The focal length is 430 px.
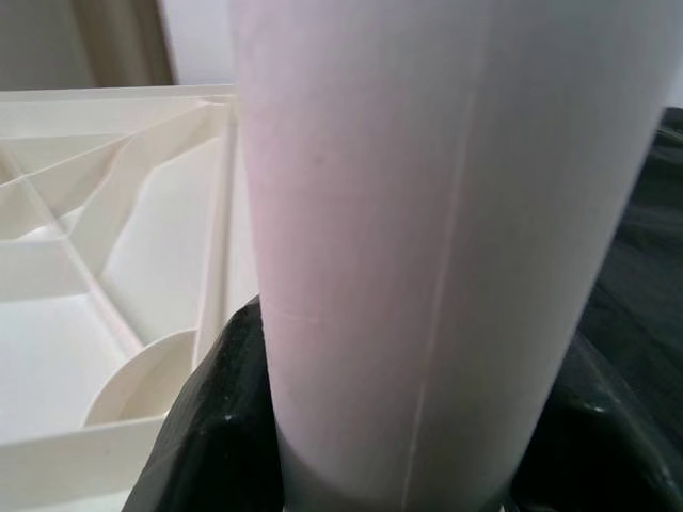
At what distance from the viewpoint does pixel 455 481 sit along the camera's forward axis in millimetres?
56

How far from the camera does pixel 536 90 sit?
1.60 inches

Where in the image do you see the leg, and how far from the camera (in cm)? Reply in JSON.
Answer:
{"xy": [427, 213], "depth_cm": 4.6}

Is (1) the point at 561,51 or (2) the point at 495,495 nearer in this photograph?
(1) the point at 561,51

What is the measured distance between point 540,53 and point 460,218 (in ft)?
0.056

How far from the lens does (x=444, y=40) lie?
38 mm

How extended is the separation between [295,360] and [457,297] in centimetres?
2.1

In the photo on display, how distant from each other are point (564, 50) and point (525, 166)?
1.1 cm

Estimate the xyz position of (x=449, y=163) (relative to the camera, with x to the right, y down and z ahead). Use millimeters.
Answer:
(11, -9, 43)

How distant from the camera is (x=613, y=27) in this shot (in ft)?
0.127

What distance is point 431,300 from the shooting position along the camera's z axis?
51 mm

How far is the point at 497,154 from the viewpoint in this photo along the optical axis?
0.141 feet

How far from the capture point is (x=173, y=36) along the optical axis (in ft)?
1.400

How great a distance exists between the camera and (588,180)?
4.7 centimetres

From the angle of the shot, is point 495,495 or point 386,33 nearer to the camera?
point 386,33

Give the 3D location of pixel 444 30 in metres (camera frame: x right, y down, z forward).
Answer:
(0.009, -0.019, 0.038)
